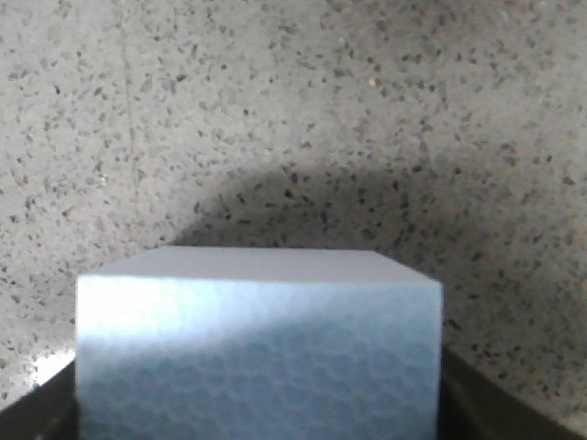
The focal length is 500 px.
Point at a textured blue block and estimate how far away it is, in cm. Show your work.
Location: (225, 359)
Opposite edges: (77, 359), (439, 359)
Size in pixels = 439 - 77 = 362 px
True size ~ 5.7 cm
Distance = focal length * true size / size in pixels = 500 * 5.7 / 362 = 7.9 cm
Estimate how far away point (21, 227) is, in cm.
14.5
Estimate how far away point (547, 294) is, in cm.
13.6
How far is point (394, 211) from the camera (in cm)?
13.8
